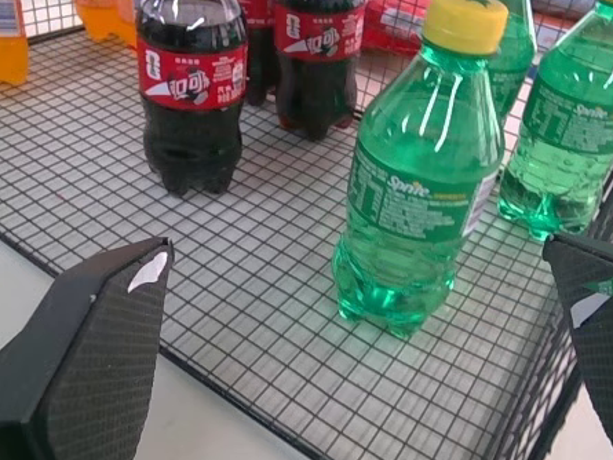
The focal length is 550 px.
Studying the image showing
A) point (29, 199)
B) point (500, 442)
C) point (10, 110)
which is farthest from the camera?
point (10, 110)

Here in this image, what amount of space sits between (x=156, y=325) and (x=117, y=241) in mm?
231

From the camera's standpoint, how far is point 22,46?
0.406 meters

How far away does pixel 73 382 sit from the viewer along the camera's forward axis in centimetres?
6.3

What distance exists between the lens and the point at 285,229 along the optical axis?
33.4 cm

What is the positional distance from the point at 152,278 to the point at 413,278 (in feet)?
0.572

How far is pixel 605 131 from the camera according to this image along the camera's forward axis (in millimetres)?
291

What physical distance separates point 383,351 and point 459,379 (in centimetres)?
3.9

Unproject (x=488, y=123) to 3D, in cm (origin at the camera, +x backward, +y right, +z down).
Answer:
(-21.0, 7.0, -4.1)

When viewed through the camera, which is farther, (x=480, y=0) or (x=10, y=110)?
(x=10, y=110)

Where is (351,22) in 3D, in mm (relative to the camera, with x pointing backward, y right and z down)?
(-355, 30, -136)

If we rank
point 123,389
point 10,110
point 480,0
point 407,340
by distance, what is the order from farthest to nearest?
point 10,110, point 407,340, point 480,0, point 123,389

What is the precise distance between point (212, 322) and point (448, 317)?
12.6cm

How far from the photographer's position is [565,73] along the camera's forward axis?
0.290m

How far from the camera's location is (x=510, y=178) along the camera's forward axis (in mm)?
341

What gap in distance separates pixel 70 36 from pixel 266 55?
0.225 meters

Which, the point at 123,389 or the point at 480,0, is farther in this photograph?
the point at 480,0

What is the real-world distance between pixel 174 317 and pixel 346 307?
87 mm

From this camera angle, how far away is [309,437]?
23.3 cm

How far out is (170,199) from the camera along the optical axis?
34.4 centimetres

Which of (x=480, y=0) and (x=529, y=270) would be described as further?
(x=529, y=270)

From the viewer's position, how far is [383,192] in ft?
0.723

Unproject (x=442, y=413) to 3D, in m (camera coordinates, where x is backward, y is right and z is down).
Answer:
(-0.250, 0.063, 0.085)
